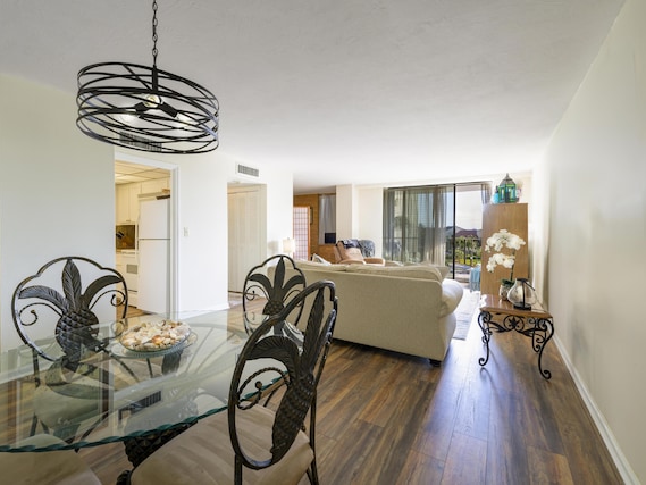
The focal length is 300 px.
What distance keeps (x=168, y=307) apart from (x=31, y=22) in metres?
3.24

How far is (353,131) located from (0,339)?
3894mm

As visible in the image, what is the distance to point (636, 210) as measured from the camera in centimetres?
152

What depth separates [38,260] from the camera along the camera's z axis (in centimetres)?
244

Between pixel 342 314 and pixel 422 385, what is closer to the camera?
pixel 422 385

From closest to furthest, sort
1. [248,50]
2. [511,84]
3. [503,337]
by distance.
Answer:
[248,50]
[511,84]
[503,337]

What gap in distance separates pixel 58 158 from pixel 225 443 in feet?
9.56

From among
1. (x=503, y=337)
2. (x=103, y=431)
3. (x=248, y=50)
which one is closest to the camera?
(x=103, y=431)

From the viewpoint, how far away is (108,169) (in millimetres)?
2908

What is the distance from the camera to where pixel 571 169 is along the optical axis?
2.83 metres

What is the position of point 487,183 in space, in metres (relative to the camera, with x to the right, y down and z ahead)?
(3.56, -1.28, 6.78)

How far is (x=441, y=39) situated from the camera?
199cm

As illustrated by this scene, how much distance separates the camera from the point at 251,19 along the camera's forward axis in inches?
68.9

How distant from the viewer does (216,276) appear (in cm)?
453

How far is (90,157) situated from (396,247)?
6.45 m

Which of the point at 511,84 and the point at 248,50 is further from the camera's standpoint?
the point at 511,84

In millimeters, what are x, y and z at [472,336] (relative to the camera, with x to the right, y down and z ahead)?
(1713, 1084, 3576)

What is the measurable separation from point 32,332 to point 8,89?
6.60ft

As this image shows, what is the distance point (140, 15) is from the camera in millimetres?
1675

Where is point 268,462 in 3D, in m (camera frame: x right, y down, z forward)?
(-0.16, 0.63, 0.86)

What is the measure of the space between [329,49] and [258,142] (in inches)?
90.0

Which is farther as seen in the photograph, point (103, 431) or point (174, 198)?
point (174, 198)

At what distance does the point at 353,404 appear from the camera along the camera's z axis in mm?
2108
